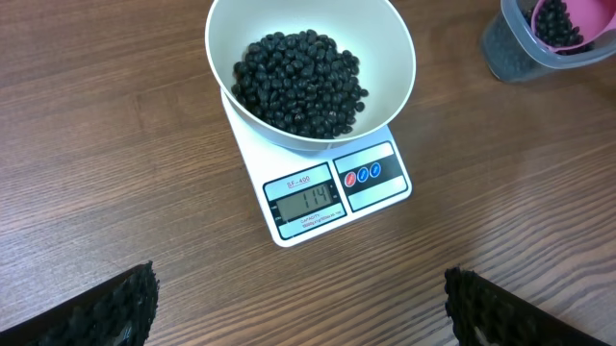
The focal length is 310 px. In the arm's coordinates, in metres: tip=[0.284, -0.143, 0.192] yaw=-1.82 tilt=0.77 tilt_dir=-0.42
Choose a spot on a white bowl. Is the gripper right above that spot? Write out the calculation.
White bowl: pixel (310, 71)
Going straight down, the gripper lands at: (270, 274)
Offset right in the picture ≈ 0.024 m
Offset up in the picture ≈ 0.176 m
Picture right, in the arm's axes = (cos(yaw), sin(yaw)) = (cos(-1.82), sin(-1.82)) = (-0.247, -0.969)
Picture up, in the arm's axes = (-sin(yaw), cos(yaw)) = (0.969, -0.247)
Move = offset right · picture right + offset up · picture up = 0.024 · (-0.247, -0.969) + 0.176 · (0.969, -0.247) = (0.165, -0.067) m
Goal = tip + move = (0.284, -0.143) + (0.165, -0.067) = (0.449, -0.210) m
Distance to move = √(0.165² + (-0.067)²) = 0.178 m
Lined up (within 0.02 m)? 0.178 ≥ 0.02, so no
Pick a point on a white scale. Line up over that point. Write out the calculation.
White scale: pixel (327, 187)
Going straight down, the gripper lands at: (270, 274)
Offset right in the picture ≈ 0.050 m
Offset up in the picture ≈ 0.080 m
Picture right, in the arm's axes = (cos(yaw), sin(yaw)) = (cos(-1.82), sin(-1.82)) = (-0.247, -0.969)
Picture up, in the arm's axes = (-sin(yaw), cos(yaw)) = (0.969, -0.247)
Move = offset right · picture right + offset up · picture up = 0.050 · (-0.247, -0.969) + 0.080 · (0.969, -0.247) = (0.065, -0.068) m
Goal = tip + move = (0.284, -0.143) + (0.065, -0.068) = (0.349, -0.211) m
Distance to move = √(0.065² + (-0.068)²) = 0.094 m
Lined up before the move (within 0.02 m)? 0.094 ≥ 0.02, so no
